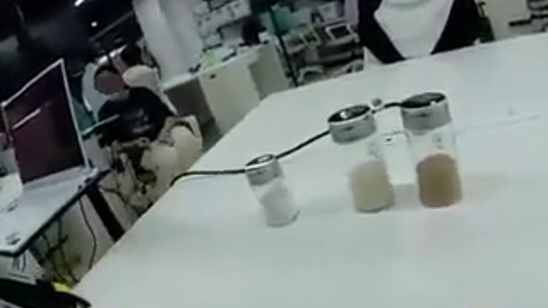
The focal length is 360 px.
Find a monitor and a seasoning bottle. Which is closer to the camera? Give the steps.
Monitor: at (38, 115), depth ≈ 66.3 cm
Seasoning bottle: at (351, 125), depth ≈ 40.3 cm
Depths: 40.3 < 66.3
Answer: seasoning bottle
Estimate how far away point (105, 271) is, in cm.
52.7
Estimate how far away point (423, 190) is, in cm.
40.4
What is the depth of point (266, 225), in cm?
50.1
